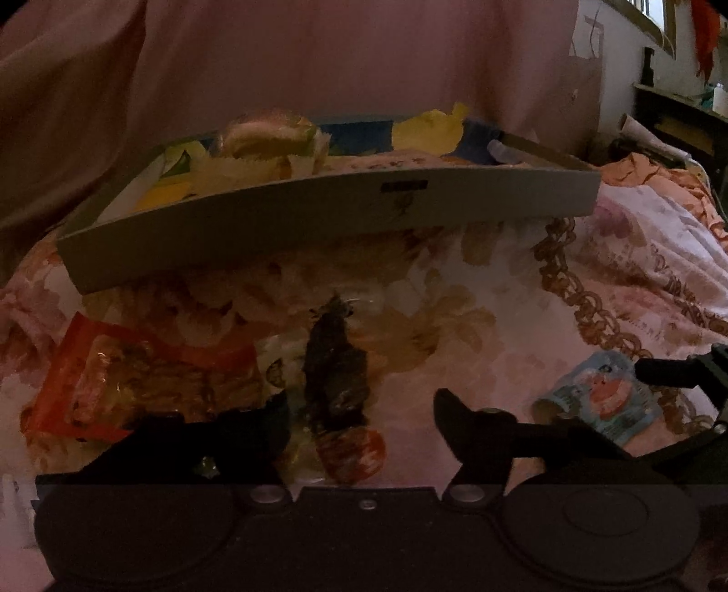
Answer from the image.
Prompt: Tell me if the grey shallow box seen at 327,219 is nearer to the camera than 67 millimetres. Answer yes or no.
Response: No

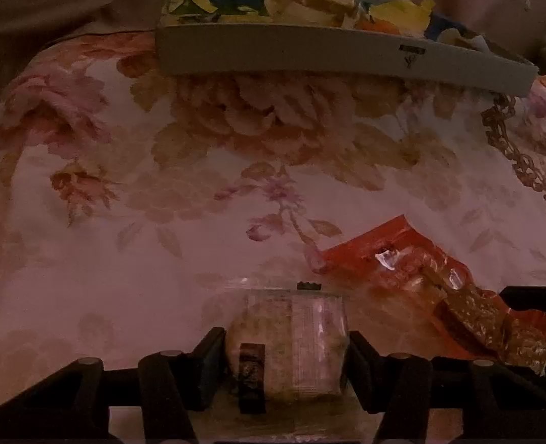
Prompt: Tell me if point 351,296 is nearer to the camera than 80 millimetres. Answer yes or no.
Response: No

